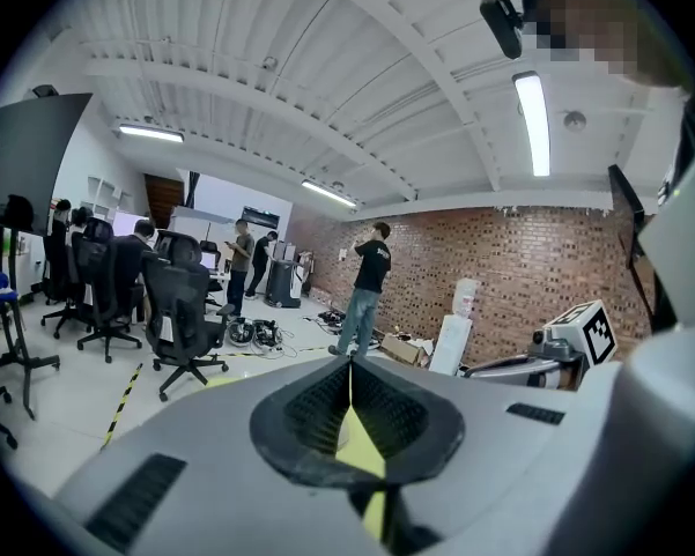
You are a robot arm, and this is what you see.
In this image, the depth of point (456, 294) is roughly 206 cm.
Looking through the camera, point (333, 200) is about 410 cm away.
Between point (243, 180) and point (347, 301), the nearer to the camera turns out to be point (243, 180).
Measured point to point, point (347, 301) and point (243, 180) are 348 cm apart.
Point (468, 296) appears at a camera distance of 194 cm.
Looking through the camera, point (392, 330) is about 304 cm away.
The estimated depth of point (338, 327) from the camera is 310 cm.
